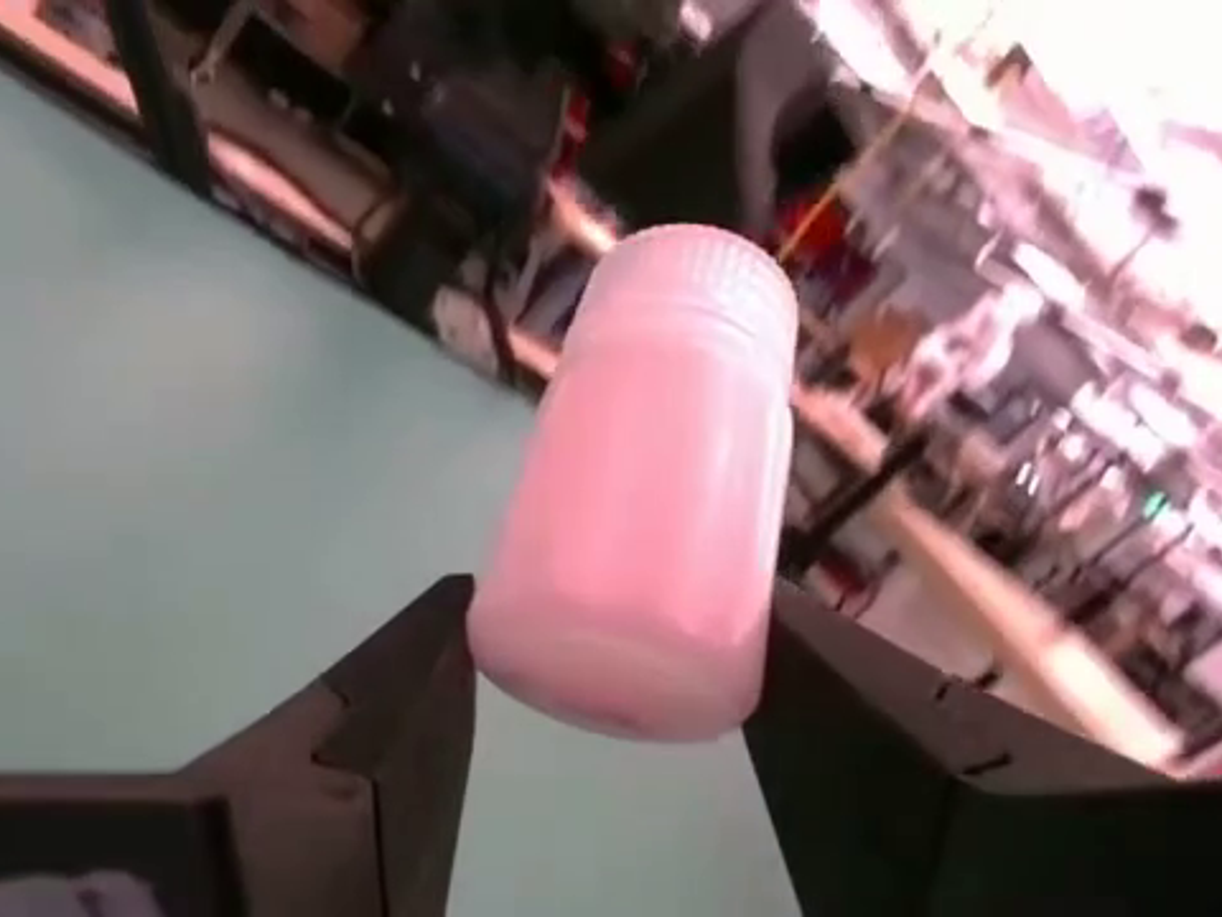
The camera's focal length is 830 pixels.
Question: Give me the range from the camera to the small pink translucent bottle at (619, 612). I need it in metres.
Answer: 0.08 metres.

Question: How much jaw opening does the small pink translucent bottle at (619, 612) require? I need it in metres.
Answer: 0.03 metres.

